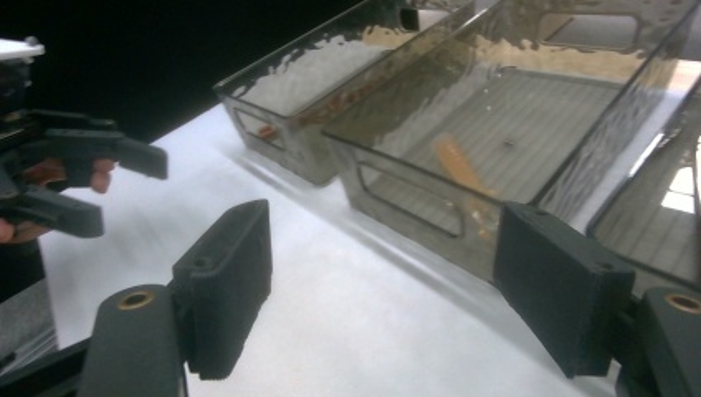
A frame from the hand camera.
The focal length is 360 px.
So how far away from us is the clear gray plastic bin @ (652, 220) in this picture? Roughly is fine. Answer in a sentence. The clear gray plastic bin @ (652, 220) sits about 225 millimetres away.
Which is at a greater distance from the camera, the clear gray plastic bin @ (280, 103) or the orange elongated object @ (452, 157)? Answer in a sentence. The more distant is the clear gray plastic bin.
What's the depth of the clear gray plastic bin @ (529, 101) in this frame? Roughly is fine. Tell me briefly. Maybe 347 millimetres.
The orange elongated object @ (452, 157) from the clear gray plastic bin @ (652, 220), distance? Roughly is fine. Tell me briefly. 135 millimetres or so.
